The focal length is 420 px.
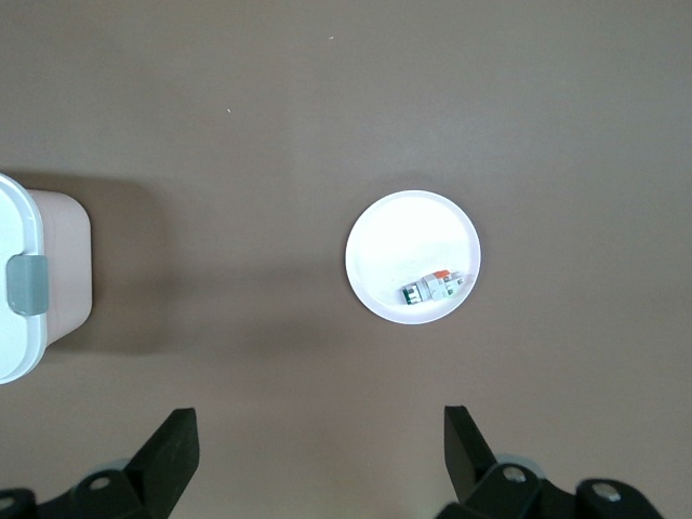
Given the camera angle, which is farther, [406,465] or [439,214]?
[406,465]

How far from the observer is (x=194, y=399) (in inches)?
24.55

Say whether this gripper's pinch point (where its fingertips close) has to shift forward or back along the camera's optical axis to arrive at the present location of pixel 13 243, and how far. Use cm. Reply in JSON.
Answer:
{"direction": "forward", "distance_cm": 27.3}

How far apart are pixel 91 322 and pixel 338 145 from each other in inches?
17.38

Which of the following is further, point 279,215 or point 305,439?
point 305,439

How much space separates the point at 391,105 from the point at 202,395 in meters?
0.498

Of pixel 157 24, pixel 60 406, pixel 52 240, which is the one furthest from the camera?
pixel 60 406

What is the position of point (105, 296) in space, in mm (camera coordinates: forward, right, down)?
(602, -353, 52)

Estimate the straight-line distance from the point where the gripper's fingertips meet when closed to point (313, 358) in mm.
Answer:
458

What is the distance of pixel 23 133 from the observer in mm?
570

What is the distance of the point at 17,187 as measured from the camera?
0.437m

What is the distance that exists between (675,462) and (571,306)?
29.8 centimetres

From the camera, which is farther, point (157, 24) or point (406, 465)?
point (406, 465)

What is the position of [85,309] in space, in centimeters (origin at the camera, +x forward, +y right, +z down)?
(57.6, -36.5, 6.7)

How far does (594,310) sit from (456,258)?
8.47 inches

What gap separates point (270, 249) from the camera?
1.938 ft

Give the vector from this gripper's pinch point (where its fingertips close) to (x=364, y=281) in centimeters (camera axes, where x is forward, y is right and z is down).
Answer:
(42.7, 3.4, -3.1)

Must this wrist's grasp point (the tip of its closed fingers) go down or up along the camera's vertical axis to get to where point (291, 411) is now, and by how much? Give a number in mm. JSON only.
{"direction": "down", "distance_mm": 165}

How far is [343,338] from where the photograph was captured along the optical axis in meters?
0.608

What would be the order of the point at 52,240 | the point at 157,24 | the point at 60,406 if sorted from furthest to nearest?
the point at 60,406
the point at 157,24
the point at 52,240

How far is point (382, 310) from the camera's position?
588 millimetres

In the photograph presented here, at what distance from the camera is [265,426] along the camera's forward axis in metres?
0.628

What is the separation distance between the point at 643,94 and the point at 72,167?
2.572ft

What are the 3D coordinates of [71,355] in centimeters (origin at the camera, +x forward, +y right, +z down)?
(61.6, -41.1, 14.0)

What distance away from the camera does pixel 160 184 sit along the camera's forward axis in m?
0.579

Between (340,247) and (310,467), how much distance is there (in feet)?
1.123

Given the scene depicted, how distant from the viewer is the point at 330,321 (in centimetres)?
60.5
